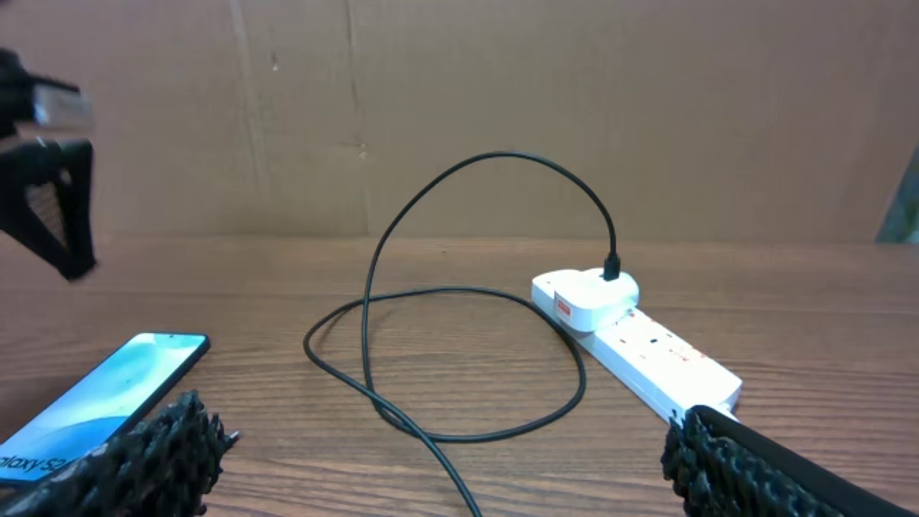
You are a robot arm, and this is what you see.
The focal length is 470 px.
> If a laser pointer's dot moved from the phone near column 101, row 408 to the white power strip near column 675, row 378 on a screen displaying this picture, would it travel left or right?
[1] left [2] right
2
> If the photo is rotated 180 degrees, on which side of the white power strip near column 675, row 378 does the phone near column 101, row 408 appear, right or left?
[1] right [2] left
1
